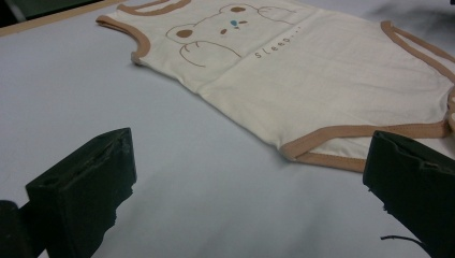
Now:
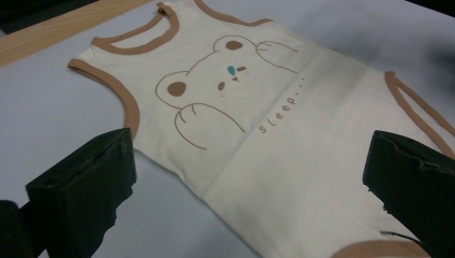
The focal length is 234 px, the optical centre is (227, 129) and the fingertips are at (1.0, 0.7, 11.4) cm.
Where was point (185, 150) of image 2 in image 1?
[186, 66]
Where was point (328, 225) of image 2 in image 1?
[316, 113]
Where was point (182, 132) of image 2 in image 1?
[186, 57]
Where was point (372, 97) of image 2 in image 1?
[367, 38]
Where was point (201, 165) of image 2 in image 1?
[199, 74]
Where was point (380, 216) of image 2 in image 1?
[369, 110]
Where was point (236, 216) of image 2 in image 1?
[226, 103]
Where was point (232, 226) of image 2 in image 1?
[221, 109]
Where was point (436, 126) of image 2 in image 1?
[433, 55]
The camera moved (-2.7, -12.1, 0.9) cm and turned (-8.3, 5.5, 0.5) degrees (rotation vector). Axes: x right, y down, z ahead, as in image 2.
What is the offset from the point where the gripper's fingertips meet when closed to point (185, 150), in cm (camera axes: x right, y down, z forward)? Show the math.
Match in image 1: (186, 66)
Lens distortion: small
With the camera's turn undone = (186, 66) rotated by (8.3, -5.5, -0.5) degrees = (159, 26)
Shift in y = 26 - 150 = -124 px
Pixels from centre = 26 - 129 = -103 px
Depth = (focal length × move down - pixels from centre × move ahead) / shift = (234 × (-12.1) - (-103) × 0.9) / (-124) = (-2831.4 - (-92.7)) / (-124) = -2738.7 / (-124) = 22.1 cm
Right of the camera = (x - centre x) × depth / focal length = (185 - 227) × 22.1 / 234 = -4.0 cm
Down from the camera = (y - centre y) × depth / focal length = (150 - 129) × 22.1 / 234 = 2.0 cm
Offset = (right, down, depth) - fingertips = (-4.0, 2.0, 22.1) - (1.0, 0.7, 11.4) = (-5.0, 1.3, 10.7) cm
Between the fingers? no
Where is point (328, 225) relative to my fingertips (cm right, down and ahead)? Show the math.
Match in image 1: (316, 113)
Lens distortion: small
With the camera's turn undone = (316, 113) rotated by (8.3, -5.5, -0.5) degrees = (292, 79)
Shift in y = 79 - 225 = -146 px
Pixels from centre = 79 - 129 = -50 px
Depth = (focal length × move down - pixels from centre × move ahead) / shift = (234 × (-12.1) - (-50) × 0.9) / (-146) = (-2831.4 - (-45)) / (-146) = -2786.4 / (-146) = 19.1 cm
Right of the camera = (x - centre x) × depth / focal length = (328 - 227) × 19.1 / 234 = 8.2 cm
Down from the camera = (y - centre y) × depth / focal length = (225 - 129) × 19.1 / 234 = 7.8 cm
Offset = (right, down, depth) - fingertips = (8.2, 7.8, 19.1) - (1.0, 0.7, 11.4) = (7.2, 7.1, 7.7) cm
Between the fingers? no
